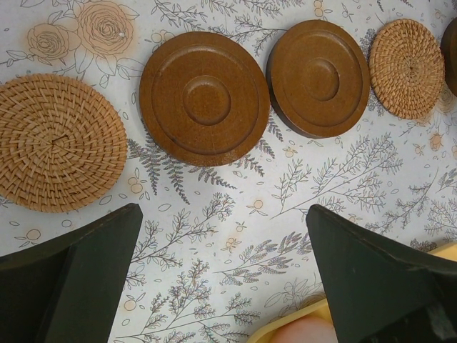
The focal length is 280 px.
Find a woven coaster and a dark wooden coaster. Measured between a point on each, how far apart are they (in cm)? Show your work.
Woven coaster: pixel (64, 139), depth ~ 19.7 cm
Dark wooden coaster: pixel (205, 101), depth ~ 22.9 cm
Offset in the image plane ~ 10.4 cm
Depth offset = 22.9 - 19.7 = 3.2 cm
Distance = sqrt(offset in the image plane**2 + depth offset**2) = sqrt(10.4**2 + 3.2**2) = 10.9 cm
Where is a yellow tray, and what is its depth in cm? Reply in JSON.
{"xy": [319, 310], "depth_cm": 26.8}
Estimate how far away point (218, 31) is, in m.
0.237
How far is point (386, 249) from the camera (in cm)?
8.6
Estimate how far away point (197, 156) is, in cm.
22.3
